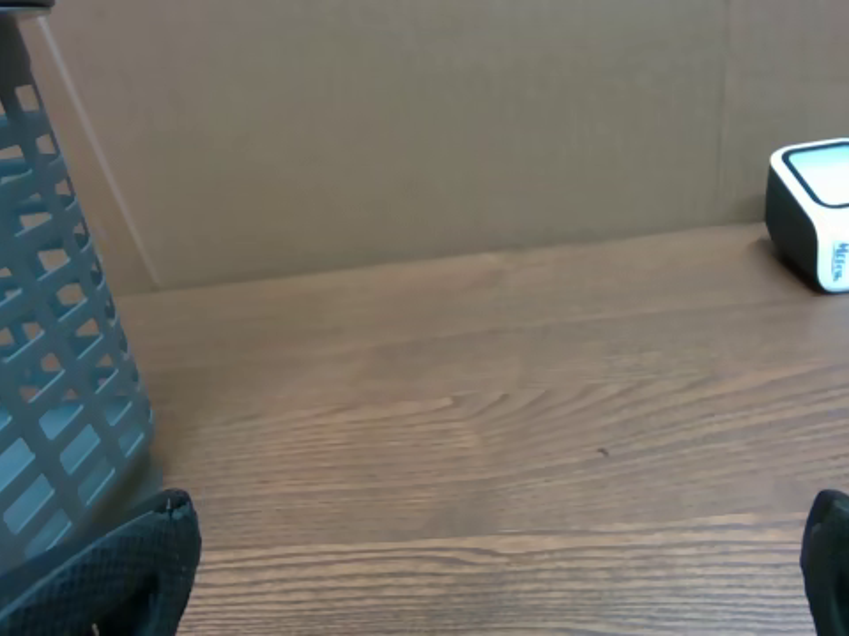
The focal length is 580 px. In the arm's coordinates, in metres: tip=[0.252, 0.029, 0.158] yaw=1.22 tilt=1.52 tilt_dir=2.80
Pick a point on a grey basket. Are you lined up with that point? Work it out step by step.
Grey basket: pixel (38, 417)
Spot straight below the gripper: below the picture
Error right in the picture ~ -0.232 m
Error up in the picture ~ 0.150 m
Picture right, in the arm's axes = (cos(yaw), sin(yaw)) = (cos(1.22), sin(1.22)) = (0.344, 0.939)
Picture up, in the arm's axes = (-sin(yaw), cos(yaw)) = (-0.939, 0.344)
Move = error right * picture right + error up * picture up = -0.232 * (0.344, 0.939) + 0.150 * (-0.939, 0.344) = (-0.221, -0.166) m
Goal = tip + move = (0.252, 0.029) + (-0.221, -0.166) = (0.031, -0.137) m
Distance to move = sqrt((-0.221)**2 + (-0.166)**2) = 0.276 m
Lined up (within 0.02 m)? 0.276 >= 0.02, so no
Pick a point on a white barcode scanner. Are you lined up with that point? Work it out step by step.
White barcode scanner: pixel (848, 219)
Spot straight below the gripper: below the picture
Error right in the picture ~ 0.260 m
Error up in the picture ~ 0.352 m
Picture right, in the arm's axes = (cos(yaw), sin(yaw)) = (cos(1.22), sin(1.22)) = (0.344, 0.939)
Picture up, in the arm's axes = (-sin(yaw), cos(yaw)) = (-0.939, 0.344)
Move = error right * picture right + error up * picture up = 0.260 * (0.344, 0.939) + 0.352 * (-0.939, 0.344) = (-0.241, 0.365) m
Goal = tip + move = (0.252, 0.029) + (-0.241, 0.365) = (0.011, 0.394) m
Distance to move = sqrt((-0.241)**2 + 0.365**2) = 0.437 m
Lined up (within 0.02 m)? 0.437 >= 0.02, so no
